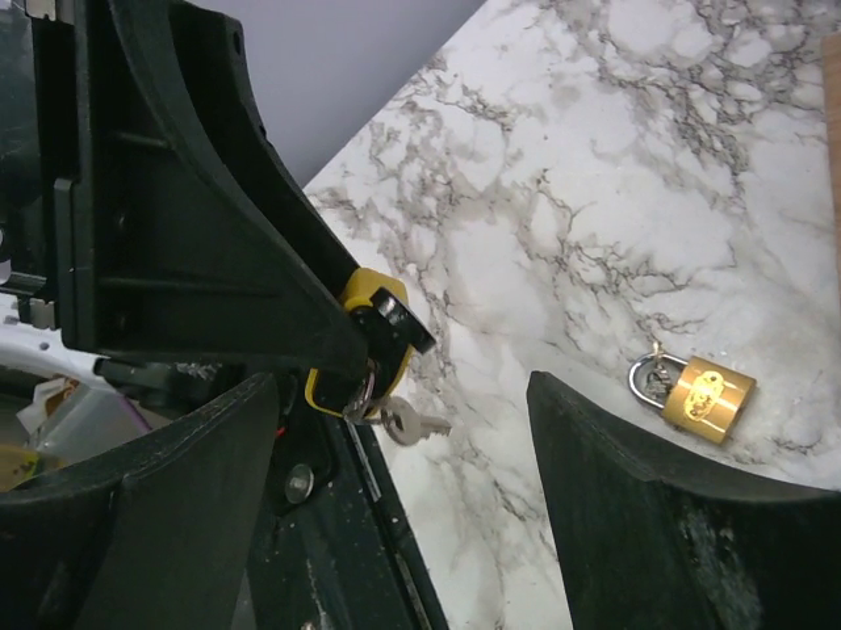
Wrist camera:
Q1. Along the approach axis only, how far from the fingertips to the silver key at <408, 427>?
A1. ~0.7 centimeters

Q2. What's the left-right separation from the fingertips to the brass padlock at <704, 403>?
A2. right: 14.3 centimeters

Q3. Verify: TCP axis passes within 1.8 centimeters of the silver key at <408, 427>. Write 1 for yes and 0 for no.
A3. 0

